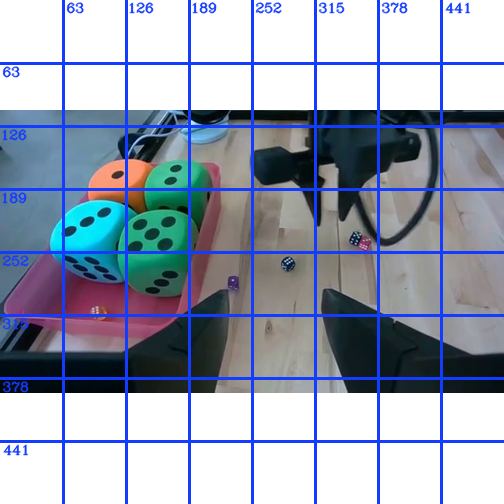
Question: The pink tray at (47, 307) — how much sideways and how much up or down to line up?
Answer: 263mm left, 112mm down

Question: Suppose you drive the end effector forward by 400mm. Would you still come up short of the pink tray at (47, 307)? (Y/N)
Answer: N

